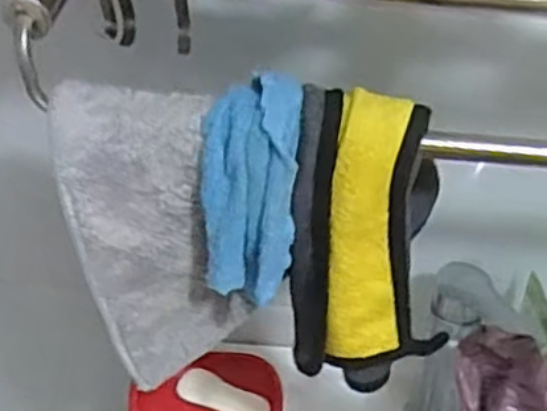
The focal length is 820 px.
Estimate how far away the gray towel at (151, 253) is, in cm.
47.2
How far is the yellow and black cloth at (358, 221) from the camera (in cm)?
45.4
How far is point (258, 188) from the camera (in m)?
0.420
